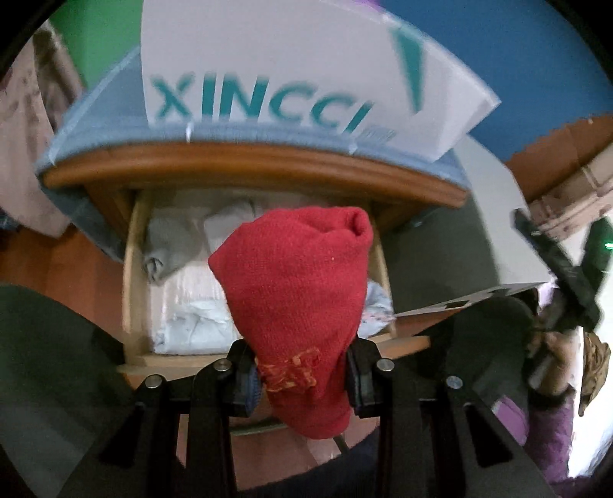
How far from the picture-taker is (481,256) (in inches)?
11.79

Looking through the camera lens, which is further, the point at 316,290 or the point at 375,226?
the point at 375,226

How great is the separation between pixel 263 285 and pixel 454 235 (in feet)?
1.288

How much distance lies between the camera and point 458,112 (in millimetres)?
147

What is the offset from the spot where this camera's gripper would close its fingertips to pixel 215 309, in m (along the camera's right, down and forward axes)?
(-0.116, 0.030, 0.158)

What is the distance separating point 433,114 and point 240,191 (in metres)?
0.309

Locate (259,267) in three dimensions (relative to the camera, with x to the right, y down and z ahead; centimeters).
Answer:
(-1.5, 0.2, 7.5)

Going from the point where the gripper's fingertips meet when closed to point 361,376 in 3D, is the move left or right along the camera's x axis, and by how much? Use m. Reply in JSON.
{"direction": "right", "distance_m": 0.020}

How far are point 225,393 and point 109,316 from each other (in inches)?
24.28

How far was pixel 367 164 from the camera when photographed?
185 millimetres

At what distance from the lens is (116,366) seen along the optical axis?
169 millimetres

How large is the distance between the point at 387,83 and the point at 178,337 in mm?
318

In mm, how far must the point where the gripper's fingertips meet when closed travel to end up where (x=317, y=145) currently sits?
131

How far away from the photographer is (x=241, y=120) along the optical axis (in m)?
0.149

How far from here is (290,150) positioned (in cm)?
16.1

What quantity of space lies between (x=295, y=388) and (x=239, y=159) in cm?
14.8

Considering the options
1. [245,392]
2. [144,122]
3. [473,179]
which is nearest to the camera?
[245,392]

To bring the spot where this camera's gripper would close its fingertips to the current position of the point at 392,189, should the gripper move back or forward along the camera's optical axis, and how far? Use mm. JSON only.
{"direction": "forward", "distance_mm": 76}

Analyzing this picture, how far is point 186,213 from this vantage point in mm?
331

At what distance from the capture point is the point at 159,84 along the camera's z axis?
9.9 centimetres

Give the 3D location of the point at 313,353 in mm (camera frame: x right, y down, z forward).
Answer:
(3, 34, 81)

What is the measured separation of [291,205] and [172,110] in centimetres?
28.6

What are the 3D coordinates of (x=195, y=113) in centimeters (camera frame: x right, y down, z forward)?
(-7.8, -10.5, 13.1)

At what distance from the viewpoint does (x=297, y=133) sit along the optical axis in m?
0.163

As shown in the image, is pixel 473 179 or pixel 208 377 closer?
pixel 208 377

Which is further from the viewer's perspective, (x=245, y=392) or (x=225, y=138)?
(x=225, y=138)

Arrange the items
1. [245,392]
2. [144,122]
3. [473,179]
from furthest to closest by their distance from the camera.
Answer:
[473,179] → [144,122] → [245,392]
